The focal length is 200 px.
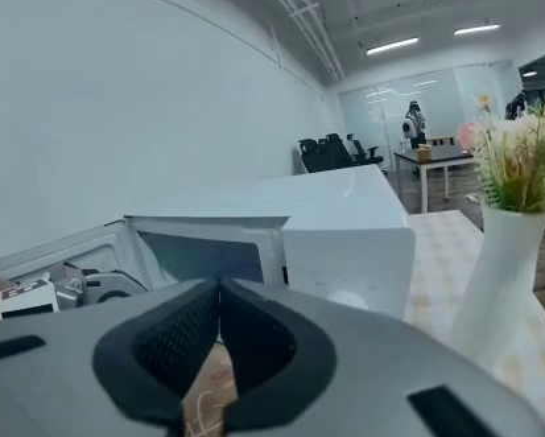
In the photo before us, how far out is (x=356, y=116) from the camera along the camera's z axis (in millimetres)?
4488

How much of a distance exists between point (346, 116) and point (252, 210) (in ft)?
17.534

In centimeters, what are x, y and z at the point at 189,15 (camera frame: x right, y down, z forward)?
(-44.9, -128.9, 79.3)

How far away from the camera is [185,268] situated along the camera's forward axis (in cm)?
45.1

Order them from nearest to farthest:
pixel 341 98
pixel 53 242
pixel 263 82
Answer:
1. pixel 53 242
2. pixel 263 82
3. pixel 341 98

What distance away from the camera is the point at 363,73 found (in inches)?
157.01

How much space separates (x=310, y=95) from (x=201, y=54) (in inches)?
101.31

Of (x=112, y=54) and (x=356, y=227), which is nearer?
(x=356, y=227)

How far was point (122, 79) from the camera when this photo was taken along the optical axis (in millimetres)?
527

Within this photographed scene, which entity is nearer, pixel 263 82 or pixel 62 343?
pixel 62 343

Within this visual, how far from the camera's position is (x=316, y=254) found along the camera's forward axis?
15.6 centimetres

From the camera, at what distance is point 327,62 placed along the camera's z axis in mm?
3274

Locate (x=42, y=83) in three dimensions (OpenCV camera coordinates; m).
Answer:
(-0.714, -0.414, 0.269)

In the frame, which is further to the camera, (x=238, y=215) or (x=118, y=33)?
(x=118, y=33)

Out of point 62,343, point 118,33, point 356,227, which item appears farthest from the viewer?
point 118,33

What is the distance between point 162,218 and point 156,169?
0.591 metres

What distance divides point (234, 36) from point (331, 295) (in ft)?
6.194

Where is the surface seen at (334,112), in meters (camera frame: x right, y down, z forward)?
(1.673, -2.565, 4.664)

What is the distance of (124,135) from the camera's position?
581 millimetres

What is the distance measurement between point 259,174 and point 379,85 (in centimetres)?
452.9

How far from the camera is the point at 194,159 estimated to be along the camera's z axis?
3.027 ft

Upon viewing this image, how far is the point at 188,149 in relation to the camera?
0.880 m

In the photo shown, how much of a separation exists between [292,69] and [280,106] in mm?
983
